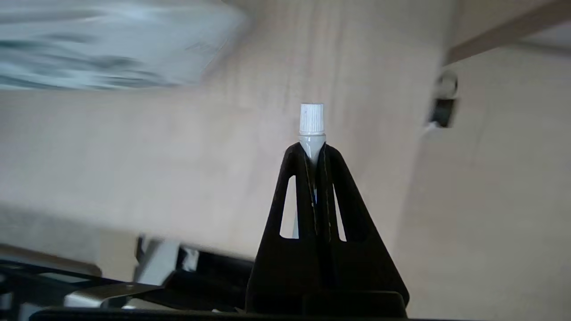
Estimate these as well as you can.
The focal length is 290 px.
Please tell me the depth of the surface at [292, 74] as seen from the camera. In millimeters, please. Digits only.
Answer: 196
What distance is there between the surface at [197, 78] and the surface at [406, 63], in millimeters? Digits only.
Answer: 146
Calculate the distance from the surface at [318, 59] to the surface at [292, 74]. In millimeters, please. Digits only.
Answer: 20
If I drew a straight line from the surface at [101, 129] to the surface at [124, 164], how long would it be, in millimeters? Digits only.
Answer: 34
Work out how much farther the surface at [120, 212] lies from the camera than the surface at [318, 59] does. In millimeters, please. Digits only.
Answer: 43
